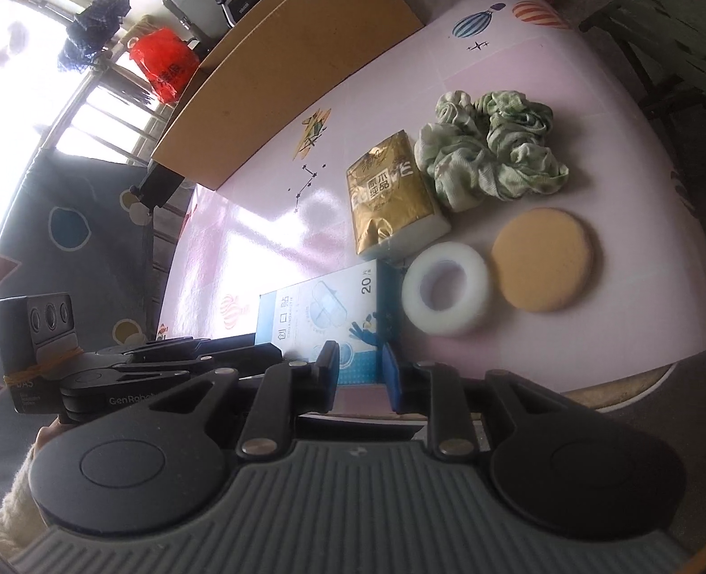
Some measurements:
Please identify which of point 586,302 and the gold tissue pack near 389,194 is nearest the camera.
I'd say point 586,302.

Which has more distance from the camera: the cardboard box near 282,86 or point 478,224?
The cardboard box near 282,86.

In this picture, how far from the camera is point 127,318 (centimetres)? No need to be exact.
132 centimetres from the camera.

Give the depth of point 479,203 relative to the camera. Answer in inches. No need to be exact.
About 7 inches.

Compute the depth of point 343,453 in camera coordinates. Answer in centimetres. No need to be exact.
6 centimetres from the camera.

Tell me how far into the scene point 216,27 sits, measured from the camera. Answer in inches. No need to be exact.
The depth is 51 inches.

